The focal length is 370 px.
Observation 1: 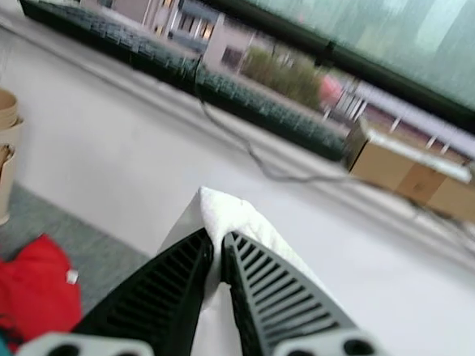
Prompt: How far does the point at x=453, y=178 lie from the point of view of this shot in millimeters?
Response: 416

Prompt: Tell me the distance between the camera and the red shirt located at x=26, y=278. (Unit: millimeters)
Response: 431

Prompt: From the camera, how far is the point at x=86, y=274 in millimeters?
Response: 493

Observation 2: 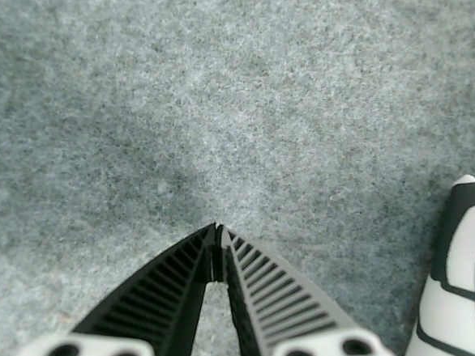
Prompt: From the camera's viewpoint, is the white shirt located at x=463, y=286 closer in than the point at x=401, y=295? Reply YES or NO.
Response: YES

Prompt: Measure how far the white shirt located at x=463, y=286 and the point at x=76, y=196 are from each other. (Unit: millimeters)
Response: 128

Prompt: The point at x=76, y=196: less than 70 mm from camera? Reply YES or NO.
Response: NO

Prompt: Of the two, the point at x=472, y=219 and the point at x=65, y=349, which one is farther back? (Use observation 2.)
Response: point at x=472, y=219

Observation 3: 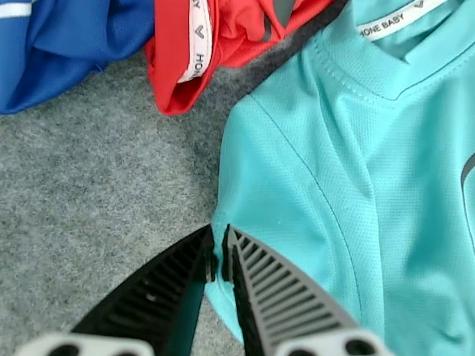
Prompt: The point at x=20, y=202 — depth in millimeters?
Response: 182

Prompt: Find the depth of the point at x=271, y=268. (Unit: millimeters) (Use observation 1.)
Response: 105

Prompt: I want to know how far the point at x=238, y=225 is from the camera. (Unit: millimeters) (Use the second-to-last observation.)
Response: 130

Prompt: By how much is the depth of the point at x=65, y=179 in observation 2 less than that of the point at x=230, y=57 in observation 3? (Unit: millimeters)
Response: 60

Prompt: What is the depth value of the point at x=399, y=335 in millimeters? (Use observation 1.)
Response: 530

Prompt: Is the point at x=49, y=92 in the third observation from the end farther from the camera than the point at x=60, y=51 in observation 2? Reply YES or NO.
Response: YES

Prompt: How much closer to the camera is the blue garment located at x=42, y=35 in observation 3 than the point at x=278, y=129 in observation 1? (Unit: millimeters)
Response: 299

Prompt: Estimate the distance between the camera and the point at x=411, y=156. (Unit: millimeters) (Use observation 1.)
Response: 420

